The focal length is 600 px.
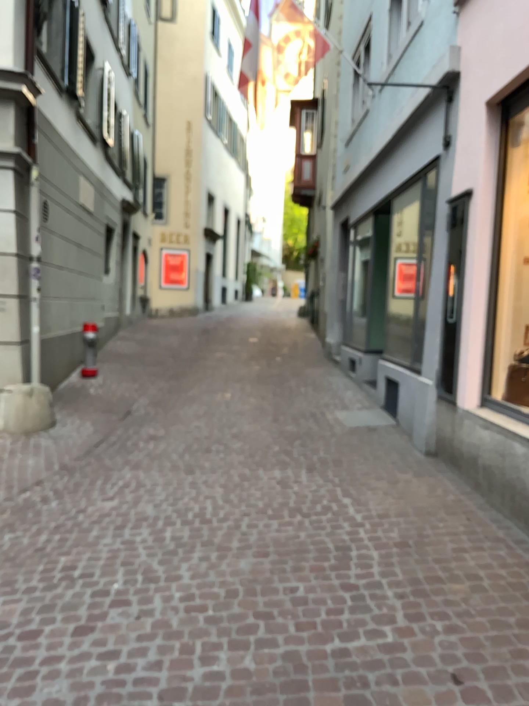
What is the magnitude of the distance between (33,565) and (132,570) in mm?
589

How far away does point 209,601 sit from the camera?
8.88 feet

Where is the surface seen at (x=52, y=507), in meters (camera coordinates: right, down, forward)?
(-1.44, 1.11, 4.07)

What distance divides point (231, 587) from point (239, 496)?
4.12 feet

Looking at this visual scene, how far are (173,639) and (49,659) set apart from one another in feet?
1.59

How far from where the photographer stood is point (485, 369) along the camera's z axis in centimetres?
426

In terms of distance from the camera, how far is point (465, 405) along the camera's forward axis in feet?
13.9

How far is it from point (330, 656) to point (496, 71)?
3579 mm

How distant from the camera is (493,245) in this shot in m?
4.17

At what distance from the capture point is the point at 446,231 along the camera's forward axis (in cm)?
472

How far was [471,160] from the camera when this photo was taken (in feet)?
13.9

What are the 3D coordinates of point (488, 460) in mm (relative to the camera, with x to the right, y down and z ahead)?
(1440, 740, 3820)

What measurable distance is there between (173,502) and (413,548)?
5.41 ft

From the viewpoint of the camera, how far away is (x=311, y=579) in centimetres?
287

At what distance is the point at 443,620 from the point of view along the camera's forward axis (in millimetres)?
2477

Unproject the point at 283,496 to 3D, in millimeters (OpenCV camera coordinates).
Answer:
(138, 1024, 4035)

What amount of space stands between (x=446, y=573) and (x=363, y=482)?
4.57ft

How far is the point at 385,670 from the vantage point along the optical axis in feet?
7.16
